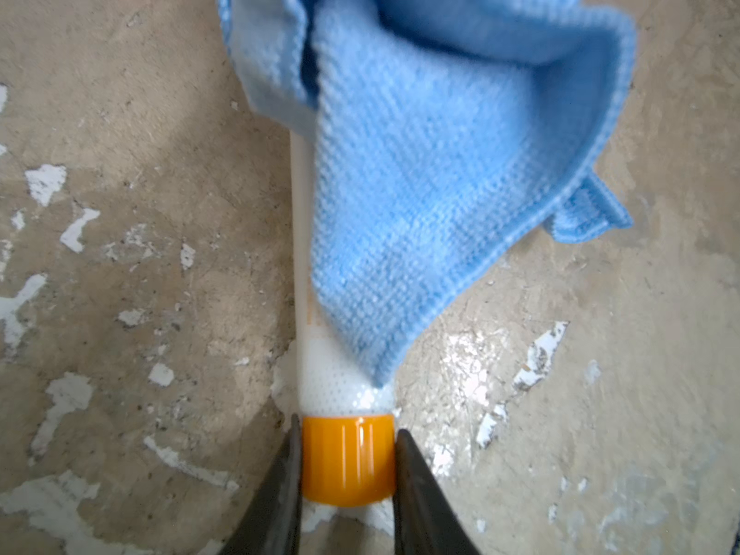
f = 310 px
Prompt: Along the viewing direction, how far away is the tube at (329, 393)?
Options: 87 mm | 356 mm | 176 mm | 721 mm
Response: 87 mm

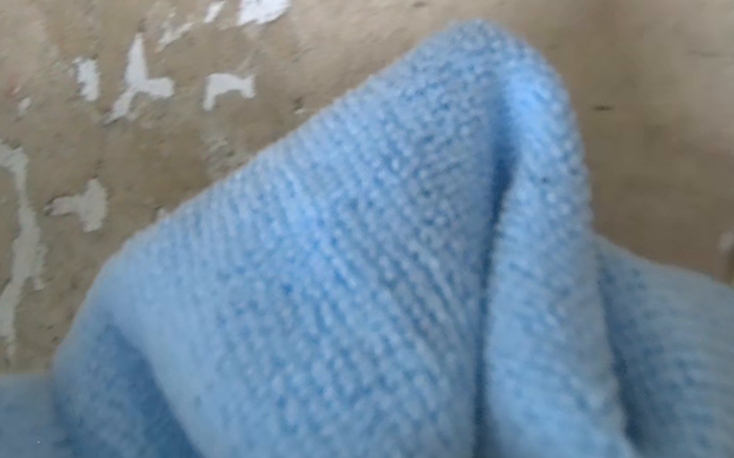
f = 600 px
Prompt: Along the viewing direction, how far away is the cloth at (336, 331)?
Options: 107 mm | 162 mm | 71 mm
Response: 71 mm

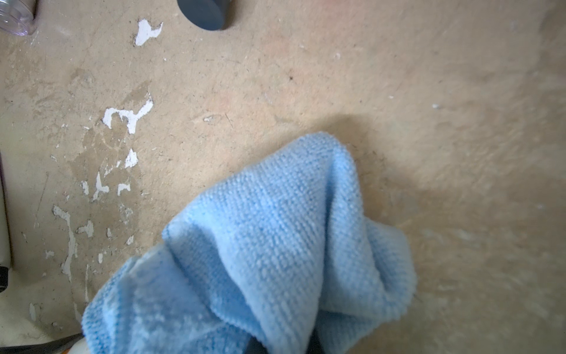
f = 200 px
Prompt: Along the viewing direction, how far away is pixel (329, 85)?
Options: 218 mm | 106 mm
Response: 106 mm

